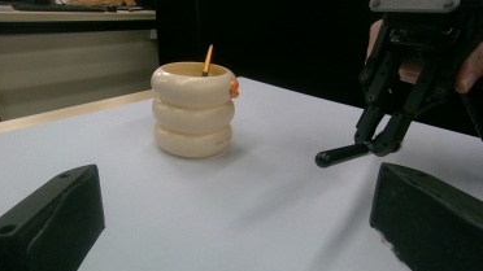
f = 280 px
How much jaw opening does the cup require? (in cm) Round it. Don't use digits.
Ten centimetres
Estimate the camera's range to the rod. (in cm) Round it. Don't use digits.
Twenty-one centimetres
